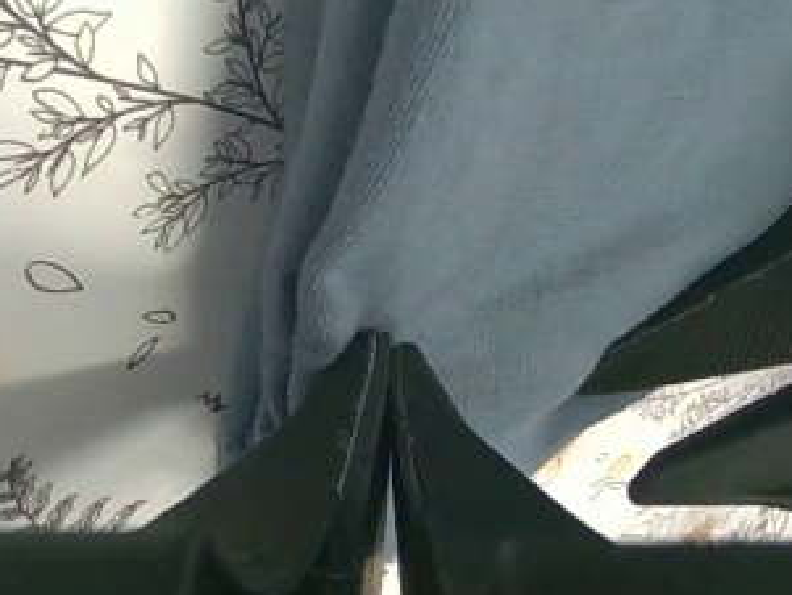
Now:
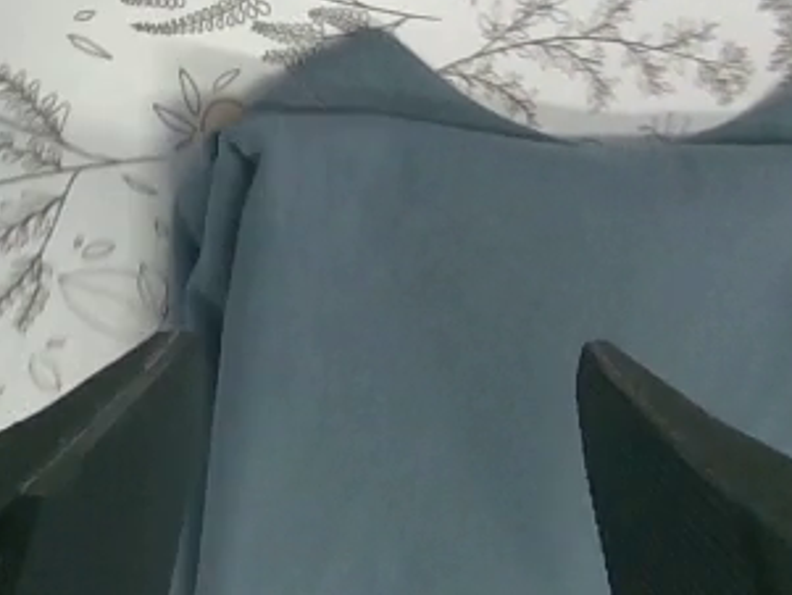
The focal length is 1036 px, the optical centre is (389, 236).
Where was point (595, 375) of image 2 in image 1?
on the gripper
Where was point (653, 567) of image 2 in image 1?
on the gripper
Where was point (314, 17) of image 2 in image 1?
out of view
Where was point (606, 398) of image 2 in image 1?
on the gripper
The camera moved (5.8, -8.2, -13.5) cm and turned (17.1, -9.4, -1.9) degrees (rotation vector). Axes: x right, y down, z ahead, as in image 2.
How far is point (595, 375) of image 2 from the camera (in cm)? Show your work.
In image 1: it moves with the camera, so can't triangulate
Depth ≈ 12.9 cm
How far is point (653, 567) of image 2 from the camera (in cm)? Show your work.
In image 1: it moves with the camera, so can't triangulate
Depth ≈ 10.2 cm
